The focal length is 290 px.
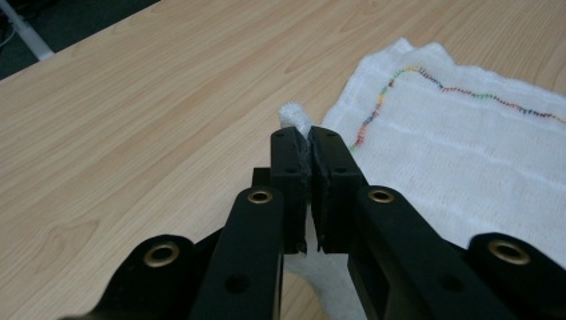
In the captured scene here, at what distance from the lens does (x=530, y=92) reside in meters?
0.222

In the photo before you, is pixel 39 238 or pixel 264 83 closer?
pixel 39 238

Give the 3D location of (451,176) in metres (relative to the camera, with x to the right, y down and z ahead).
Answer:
(0.107, 0.010, 0.183)

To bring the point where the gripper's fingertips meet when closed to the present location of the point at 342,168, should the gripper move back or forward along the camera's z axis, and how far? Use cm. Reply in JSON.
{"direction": "back", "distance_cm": 2.8}

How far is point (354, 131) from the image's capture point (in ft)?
0.673

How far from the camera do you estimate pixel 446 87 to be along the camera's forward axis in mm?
227

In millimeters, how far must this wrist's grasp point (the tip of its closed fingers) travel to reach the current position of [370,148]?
99

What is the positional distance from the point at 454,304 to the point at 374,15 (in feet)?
0.977

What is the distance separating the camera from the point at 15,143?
209 mm

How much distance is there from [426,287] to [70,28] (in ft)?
6.348

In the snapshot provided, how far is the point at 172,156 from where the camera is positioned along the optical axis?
0.198 metres

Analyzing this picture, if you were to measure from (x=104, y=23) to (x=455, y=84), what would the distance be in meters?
1.770

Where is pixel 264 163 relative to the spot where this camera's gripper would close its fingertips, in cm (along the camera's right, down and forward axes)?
(-2.2, 0.0, 8.2)

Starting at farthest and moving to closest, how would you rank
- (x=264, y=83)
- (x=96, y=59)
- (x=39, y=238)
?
(x=96, y=59) > (x=264, y=83) > (x=39, y=238)

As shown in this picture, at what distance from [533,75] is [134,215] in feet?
1.033

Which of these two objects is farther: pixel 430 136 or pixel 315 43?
pixel 315 43

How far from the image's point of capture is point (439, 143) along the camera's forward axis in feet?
0.648

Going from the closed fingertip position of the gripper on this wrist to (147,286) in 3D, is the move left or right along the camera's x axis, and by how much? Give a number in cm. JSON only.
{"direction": "left", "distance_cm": 3.5}

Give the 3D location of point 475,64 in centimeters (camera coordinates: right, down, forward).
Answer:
(16.2, -8.1, 24.2)

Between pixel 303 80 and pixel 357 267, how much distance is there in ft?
0.604

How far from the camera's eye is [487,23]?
27.3 centimetres

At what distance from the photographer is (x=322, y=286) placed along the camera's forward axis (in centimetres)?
14.4

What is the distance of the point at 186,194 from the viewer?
18.2cm

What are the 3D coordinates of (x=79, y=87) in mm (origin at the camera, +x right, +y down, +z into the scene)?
(-170, -61, 240)

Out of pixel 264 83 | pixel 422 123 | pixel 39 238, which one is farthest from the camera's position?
pixel 264 83

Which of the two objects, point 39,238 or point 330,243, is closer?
point 330,243
